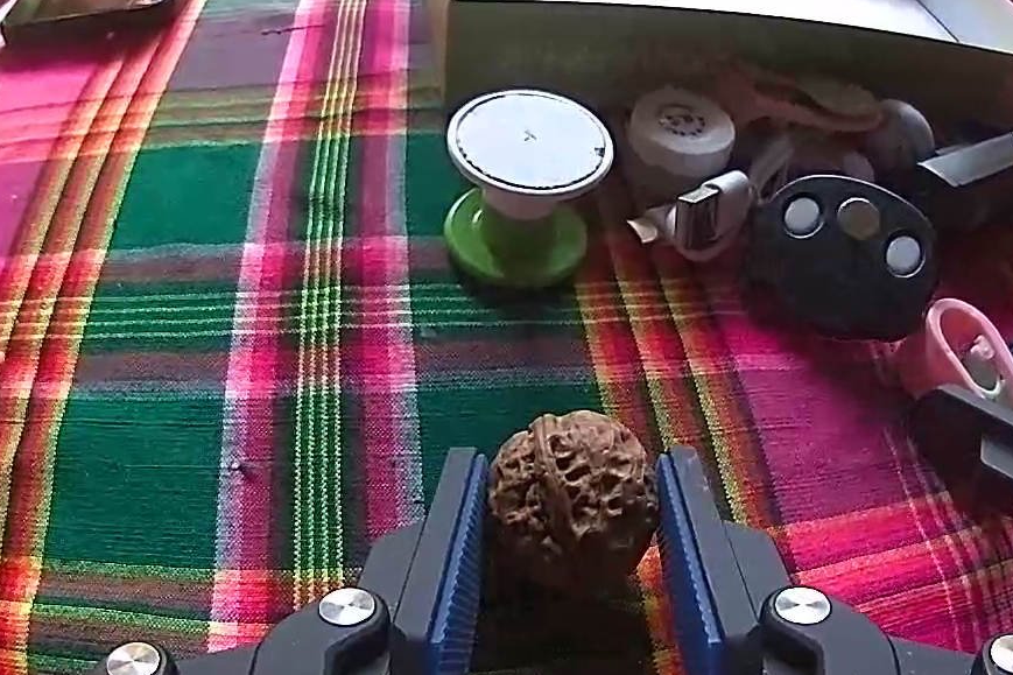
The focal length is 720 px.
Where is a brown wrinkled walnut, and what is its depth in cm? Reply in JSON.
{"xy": [568, 496], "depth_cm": 10.7}
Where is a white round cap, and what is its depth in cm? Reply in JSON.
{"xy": [535, 148], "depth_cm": 14.2}
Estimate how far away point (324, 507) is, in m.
0.121
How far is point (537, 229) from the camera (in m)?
0.157
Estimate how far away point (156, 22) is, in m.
0.203
